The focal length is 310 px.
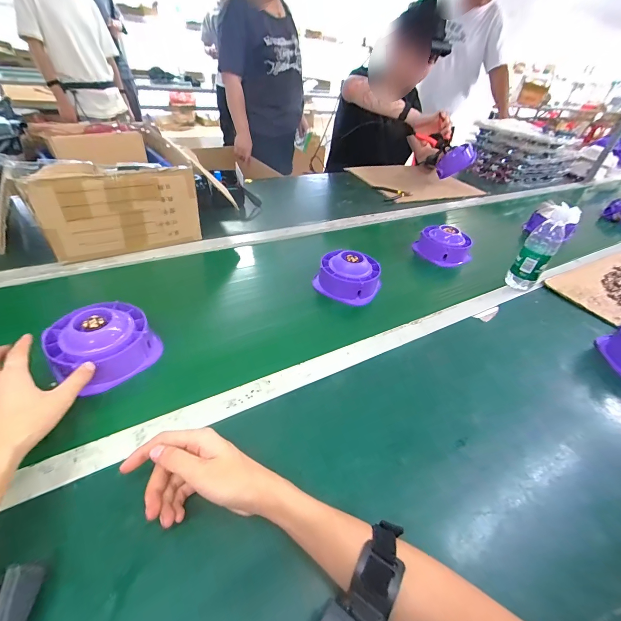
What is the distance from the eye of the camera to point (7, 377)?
326 mm

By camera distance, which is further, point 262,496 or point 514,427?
point 514,427

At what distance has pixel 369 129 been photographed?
50.35 inches

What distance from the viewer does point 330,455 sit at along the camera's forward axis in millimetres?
374

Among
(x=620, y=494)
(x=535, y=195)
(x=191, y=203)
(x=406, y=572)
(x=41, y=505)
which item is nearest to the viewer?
(x=406, y=572)

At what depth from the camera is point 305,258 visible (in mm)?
1502

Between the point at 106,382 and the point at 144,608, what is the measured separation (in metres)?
0.26

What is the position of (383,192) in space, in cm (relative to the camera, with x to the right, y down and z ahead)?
(27.0, -43.7, 113.4)

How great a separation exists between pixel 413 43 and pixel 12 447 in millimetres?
1651

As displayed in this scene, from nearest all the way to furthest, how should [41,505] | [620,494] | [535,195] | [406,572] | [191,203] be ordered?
1. [406,572]
2. [41,505]
3. [620,494]
4. [191,203]
5. [535,195]

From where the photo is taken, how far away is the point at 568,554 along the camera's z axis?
322mm

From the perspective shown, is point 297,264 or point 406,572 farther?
point 297,264

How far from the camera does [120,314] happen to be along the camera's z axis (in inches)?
18.71

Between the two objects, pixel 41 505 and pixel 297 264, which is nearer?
pixel 41 505

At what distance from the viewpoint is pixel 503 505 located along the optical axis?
1.161 ft

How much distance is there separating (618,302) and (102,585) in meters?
1.01

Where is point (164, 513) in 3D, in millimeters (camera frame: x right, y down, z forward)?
(-139, 193, 292)

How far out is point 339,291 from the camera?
0.64 meters

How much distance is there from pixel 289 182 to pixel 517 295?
1000 millimetres

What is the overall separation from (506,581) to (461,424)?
0.16 meters

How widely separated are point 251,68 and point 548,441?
5.424ft

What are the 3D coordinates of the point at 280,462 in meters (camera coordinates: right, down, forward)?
(-0.035, 0.179, 0.360)

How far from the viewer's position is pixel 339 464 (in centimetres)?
36.5
